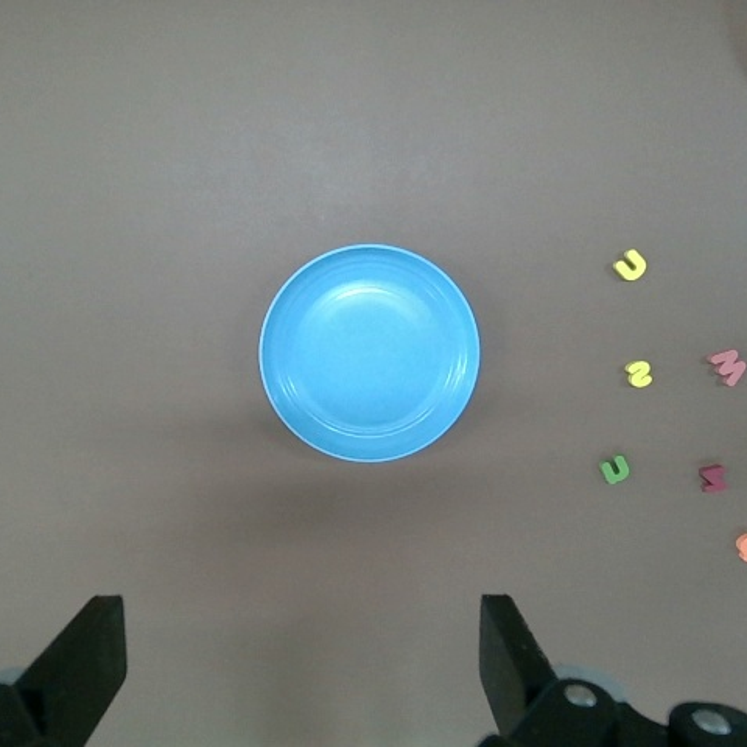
Determine the physical width of the blue plate at x=371, y=338. In mm, please.
197 mm
